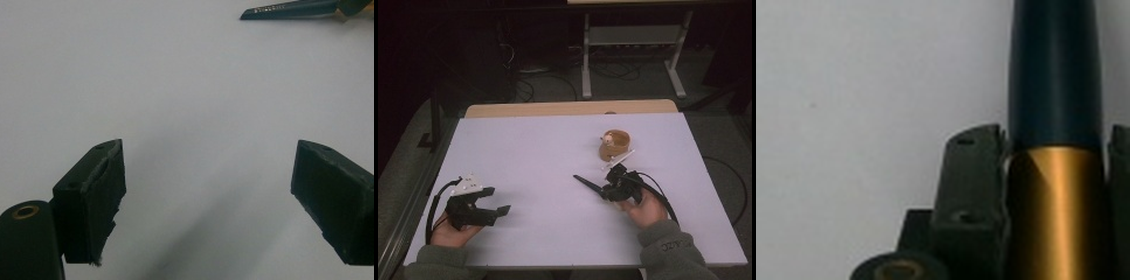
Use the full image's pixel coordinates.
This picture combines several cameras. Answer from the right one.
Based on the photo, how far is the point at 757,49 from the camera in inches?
5.67

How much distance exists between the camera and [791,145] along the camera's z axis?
137 mm

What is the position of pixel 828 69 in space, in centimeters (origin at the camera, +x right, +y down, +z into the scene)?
(-2.5, -1.6, 13.9)

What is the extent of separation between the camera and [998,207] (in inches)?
2.95

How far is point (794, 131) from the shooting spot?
13.7 centimetres

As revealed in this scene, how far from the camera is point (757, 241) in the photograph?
0.13 metres

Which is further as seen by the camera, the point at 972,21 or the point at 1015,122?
the point at 972,21

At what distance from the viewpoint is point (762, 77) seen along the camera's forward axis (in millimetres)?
142

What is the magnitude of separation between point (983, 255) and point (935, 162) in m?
0.06

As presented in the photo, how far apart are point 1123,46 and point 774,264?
8.6 centimetres

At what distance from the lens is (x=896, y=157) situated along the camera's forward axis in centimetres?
13.2

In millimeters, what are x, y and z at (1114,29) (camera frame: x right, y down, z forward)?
(37, -24, 129)

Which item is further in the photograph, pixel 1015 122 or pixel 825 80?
pixel 825 80

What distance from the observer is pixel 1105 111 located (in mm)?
125

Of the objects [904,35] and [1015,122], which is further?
[904,35]

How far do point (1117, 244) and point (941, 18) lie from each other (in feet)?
0.24

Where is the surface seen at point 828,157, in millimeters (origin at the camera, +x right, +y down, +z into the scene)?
(-24, 4, 135)

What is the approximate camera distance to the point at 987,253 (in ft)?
0.23

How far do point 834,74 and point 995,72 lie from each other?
0.04 m

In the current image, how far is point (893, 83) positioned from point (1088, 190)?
0.205 ft
